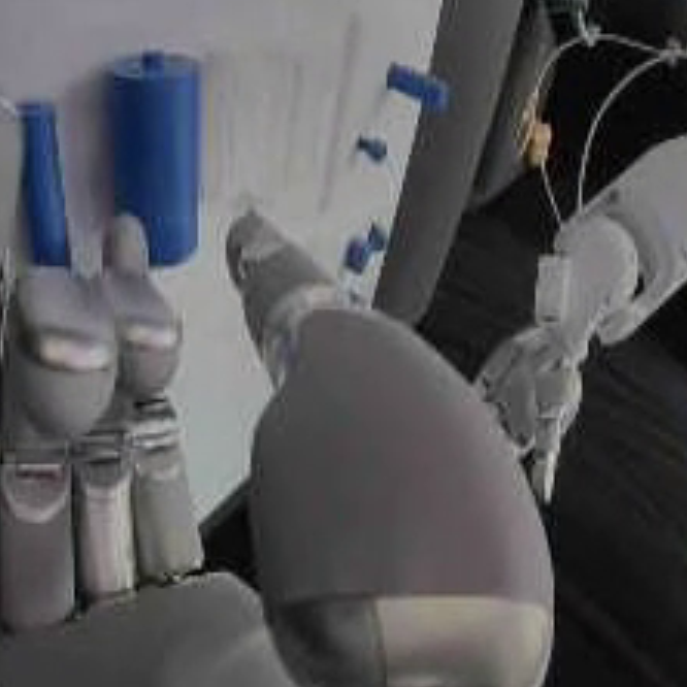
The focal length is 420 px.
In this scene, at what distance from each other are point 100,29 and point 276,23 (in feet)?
0.302

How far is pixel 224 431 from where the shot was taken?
30.6 cm

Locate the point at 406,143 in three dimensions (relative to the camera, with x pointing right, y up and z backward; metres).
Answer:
(0.065, 0.147, -0.382)

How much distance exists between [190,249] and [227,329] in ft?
0.343

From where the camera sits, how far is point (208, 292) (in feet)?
0.706

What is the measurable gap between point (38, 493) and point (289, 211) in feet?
0.677

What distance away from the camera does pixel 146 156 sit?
0.118m

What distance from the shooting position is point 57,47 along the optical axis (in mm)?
96

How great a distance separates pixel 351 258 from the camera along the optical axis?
1.125 ft

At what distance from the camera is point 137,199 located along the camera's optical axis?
125 mm

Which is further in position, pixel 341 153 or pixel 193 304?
pixel 341 153

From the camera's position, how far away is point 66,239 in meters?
0.114

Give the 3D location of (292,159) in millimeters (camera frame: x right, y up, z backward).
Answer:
(-26, 84, -231)

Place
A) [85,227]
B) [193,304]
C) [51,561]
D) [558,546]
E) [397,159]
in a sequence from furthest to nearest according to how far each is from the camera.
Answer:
[558,546], [397,159], [193,304], [85,227], [51,561]

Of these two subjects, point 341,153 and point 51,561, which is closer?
point 51,561

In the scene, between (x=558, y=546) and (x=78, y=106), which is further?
(x=558, y=546)

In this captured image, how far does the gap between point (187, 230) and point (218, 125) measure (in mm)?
56

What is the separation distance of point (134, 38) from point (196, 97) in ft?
0.110

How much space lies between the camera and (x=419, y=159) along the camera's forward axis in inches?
17.42

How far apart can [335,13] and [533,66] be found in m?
1.457

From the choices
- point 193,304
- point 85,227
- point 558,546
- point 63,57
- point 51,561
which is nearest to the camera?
point 51,561

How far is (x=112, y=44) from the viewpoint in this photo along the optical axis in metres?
0.113

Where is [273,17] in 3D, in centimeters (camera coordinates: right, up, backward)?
(-2.5, 12.3, -17.2)
